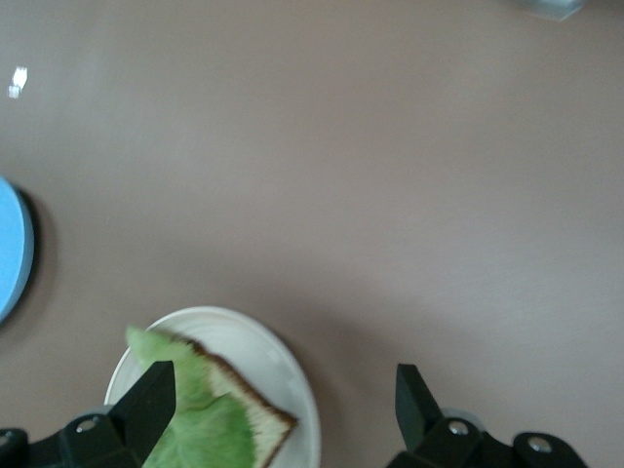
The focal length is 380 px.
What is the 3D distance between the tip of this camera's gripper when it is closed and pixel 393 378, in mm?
159

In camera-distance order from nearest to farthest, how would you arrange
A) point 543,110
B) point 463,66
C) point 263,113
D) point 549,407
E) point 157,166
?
point 549,407 < point 543,110 < point 463,66 < point 263,113 < point 157,166

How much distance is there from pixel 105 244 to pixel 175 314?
0.435 ft

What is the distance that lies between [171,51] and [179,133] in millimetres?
102

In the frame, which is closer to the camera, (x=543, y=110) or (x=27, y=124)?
(x=543, y=110)

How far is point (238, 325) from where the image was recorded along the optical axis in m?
0.318

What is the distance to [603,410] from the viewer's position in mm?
254

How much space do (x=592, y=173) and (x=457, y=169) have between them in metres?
0.095

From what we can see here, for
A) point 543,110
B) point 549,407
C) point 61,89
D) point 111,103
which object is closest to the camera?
point 549,407

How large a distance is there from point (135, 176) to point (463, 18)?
354 millimetres

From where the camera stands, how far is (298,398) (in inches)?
11.71

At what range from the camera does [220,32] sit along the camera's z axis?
400mm

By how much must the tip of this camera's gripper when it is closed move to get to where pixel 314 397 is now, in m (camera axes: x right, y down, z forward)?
(0.011, 0.073, 0.146)

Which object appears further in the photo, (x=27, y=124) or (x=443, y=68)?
(x=27, y=124)

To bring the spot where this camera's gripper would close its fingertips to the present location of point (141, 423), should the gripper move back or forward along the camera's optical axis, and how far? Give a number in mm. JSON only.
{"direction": "back", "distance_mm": 43}

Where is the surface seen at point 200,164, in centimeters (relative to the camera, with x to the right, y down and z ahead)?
(-11.5, -7.2, 37.9)

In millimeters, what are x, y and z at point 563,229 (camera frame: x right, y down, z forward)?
(185, -5, 278)

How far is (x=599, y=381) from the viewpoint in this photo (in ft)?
0.843

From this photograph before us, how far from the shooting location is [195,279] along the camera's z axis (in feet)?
1.176

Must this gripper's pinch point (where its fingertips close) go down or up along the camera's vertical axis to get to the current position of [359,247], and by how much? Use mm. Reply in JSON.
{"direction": "up", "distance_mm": 50}

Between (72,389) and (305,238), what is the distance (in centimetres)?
28.5

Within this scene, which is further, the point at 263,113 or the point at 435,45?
the point at 263,113

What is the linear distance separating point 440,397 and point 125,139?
400 millimetres

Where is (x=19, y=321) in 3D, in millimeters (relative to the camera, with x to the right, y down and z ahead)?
(-326, 95, 413)

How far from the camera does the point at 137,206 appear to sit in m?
0.392

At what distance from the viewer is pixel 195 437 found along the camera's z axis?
306 mm

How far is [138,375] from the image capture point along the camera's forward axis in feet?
1.119
